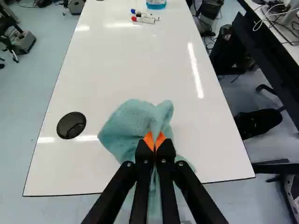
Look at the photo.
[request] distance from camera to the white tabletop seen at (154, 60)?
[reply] 17.6 inches.
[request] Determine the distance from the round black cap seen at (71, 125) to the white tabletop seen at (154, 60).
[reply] 14.7 inches.
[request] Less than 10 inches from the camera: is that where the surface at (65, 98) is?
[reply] No.
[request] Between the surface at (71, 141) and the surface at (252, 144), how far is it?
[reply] 57.0 inches.
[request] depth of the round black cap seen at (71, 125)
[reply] 13.4 inches.
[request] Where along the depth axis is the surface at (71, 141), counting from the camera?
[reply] 12.7 inches.
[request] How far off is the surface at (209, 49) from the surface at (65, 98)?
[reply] 73.8 inches.
